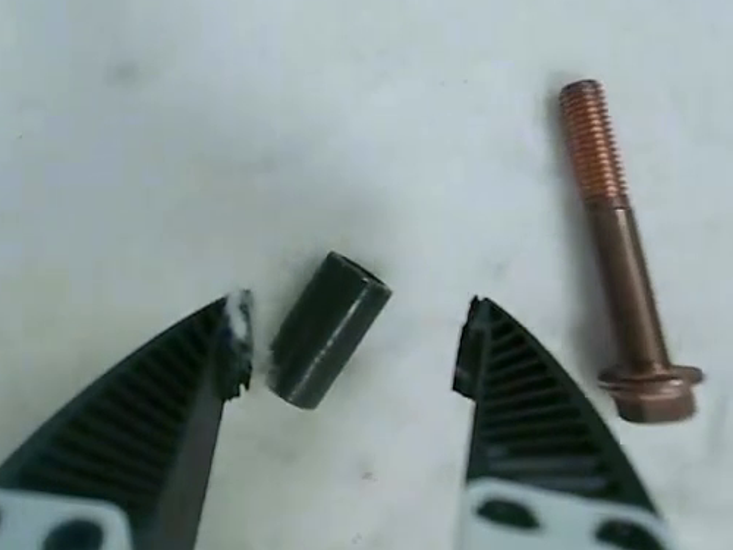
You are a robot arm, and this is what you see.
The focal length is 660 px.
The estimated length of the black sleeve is 3.8 cm.
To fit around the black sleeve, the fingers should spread 1.9 cm.
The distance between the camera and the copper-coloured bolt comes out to 15.5 cm.
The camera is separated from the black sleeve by 15.9 cm.
